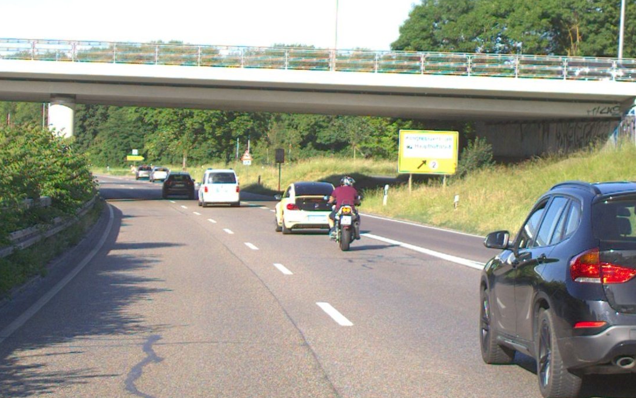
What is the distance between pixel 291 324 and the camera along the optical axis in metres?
21.4

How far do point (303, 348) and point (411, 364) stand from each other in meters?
1.64

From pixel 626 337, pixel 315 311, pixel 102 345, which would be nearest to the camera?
pixel 626 337

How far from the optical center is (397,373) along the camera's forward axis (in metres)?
16.2

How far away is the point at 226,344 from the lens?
61.0 feet

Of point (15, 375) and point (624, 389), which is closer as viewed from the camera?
point (624, 389)

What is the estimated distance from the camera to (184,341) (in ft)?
62.6

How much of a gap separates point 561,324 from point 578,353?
703 mm

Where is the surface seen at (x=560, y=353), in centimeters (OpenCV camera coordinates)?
(172, 109, 1432)

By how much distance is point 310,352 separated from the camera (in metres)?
18.0

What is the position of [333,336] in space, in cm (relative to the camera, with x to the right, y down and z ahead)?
(15, 134, 1965)

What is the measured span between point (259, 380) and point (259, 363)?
159cm

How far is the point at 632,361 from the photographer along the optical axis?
498 inches

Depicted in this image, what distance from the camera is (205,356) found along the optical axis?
17.7m

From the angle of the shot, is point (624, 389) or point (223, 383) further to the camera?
point (223, 383)

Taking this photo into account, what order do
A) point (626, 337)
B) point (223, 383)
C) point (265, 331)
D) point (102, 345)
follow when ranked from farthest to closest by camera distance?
point (265, 331) → point (102, 345) → point (223, 383) → point (626, 337)

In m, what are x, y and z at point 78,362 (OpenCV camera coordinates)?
(-2.02, 1.37, 16.89)

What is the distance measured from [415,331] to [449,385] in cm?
536

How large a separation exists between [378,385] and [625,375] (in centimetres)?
282

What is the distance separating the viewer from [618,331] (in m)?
12.6

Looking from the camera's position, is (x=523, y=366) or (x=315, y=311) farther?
(x=315, y=311)

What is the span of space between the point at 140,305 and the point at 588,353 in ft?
38.7

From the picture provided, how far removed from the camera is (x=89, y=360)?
1707cm
